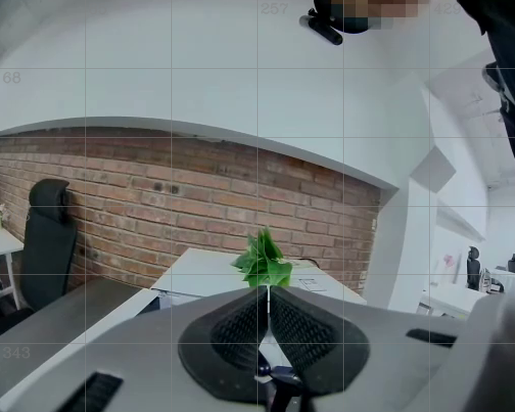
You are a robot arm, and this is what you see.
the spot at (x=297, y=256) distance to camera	65.3 cm.
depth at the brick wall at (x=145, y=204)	55.1 cm.
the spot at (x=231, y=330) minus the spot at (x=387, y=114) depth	-56.7 cm.
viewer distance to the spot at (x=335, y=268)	68.9 cm.
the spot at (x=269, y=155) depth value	64.0 cm.
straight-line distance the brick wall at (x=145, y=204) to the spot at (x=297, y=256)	67.6 cm.
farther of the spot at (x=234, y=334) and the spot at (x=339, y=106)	The spot at (x=339, y=106).
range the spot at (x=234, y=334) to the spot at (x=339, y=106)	80.7 cm.
